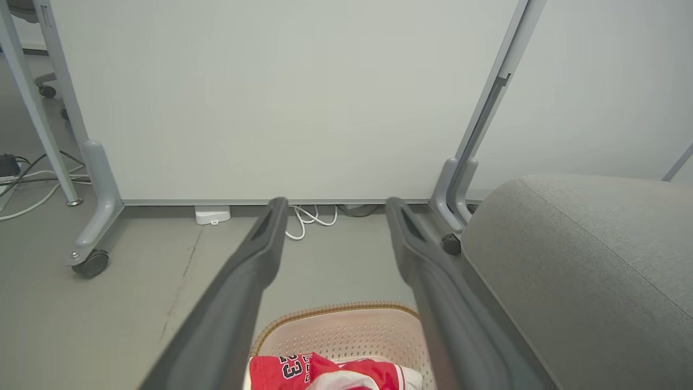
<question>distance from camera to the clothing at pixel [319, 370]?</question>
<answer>361 millimeters</answer>
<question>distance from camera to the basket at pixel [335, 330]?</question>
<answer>450 millimeters</answer>
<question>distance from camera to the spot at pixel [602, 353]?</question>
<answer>346 millimeters</answer>
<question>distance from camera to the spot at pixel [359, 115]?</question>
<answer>679 millimeters</answer>
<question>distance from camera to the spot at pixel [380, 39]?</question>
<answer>588 millimeters</answer>
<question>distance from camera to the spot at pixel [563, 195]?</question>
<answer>482 millimeters</answer>
